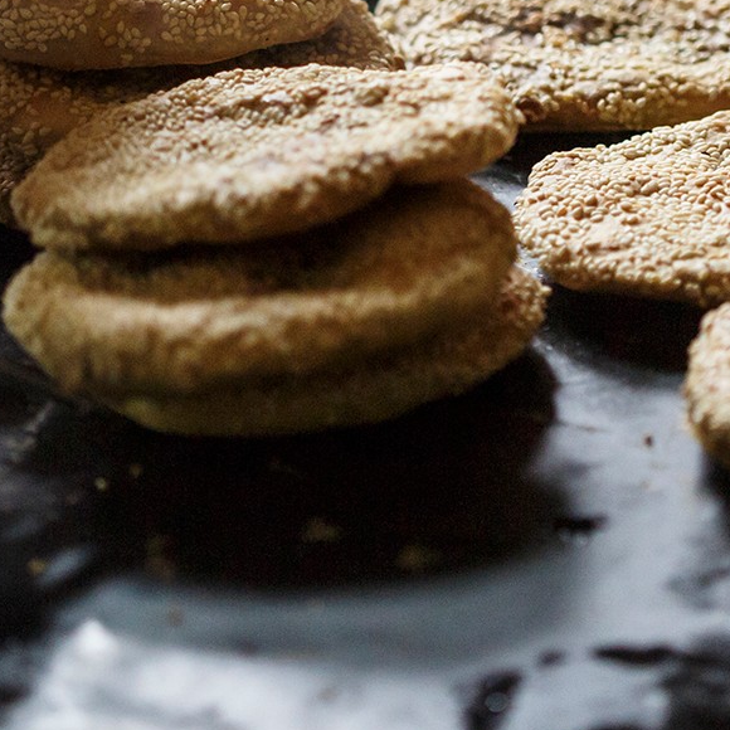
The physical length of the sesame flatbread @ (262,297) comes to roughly 3.7 in.
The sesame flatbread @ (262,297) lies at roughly 19.4 in from the camera.
